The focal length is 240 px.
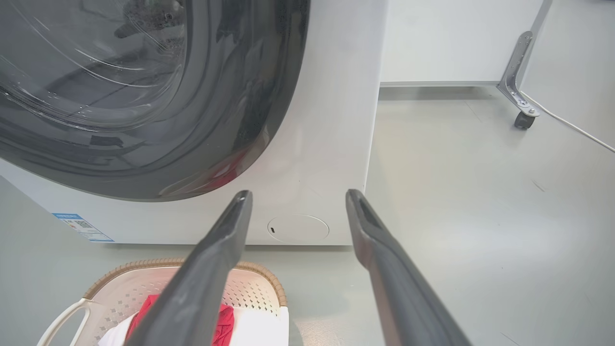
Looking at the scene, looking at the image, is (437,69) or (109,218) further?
(437,69)

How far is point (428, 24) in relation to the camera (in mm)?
715

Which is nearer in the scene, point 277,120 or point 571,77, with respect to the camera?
point 277,120

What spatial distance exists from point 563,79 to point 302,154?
1247 millimetres

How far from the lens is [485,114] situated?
80.7 cm

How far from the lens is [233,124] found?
25.3cm

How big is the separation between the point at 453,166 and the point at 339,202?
42.7cm

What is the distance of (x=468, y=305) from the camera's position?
1.281ft

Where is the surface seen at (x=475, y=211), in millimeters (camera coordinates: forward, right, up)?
(527, 377, -48)

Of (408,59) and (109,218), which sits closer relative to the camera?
(109,218)

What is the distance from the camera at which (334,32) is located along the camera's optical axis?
22.4cm

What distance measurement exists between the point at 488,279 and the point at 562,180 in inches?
15.14

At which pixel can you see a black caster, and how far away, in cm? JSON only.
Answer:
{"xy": [523, 119], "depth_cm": 70.3}

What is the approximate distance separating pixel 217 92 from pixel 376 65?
165 mm

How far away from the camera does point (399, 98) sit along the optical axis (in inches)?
37.90

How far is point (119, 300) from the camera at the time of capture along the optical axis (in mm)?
351

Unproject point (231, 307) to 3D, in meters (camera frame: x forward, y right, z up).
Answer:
(0.401, -0.130, -0.201)

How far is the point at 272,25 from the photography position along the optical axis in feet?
0.626
